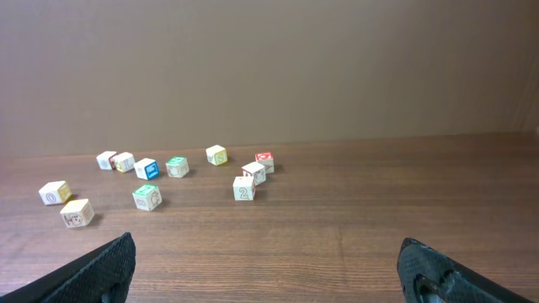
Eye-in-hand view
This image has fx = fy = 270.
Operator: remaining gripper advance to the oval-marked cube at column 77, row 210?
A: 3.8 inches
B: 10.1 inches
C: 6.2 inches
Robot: B
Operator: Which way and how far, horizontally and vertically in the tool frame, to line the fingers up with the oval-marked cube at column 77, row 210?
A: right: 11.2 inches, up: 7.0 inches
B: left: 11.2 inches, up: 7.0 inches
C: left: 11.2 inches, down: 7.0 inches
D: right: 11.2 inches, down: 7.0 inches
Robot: C
